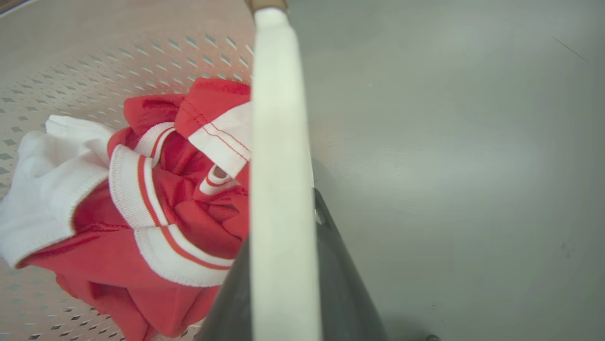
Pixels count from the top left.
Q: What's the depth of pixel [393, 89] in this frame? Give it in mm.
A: 260 millimetres
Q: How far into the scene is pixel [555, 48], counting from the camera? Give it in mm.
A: 257 millimetres
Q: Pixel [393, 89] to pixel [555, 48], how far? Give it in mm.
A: 207 millimetres
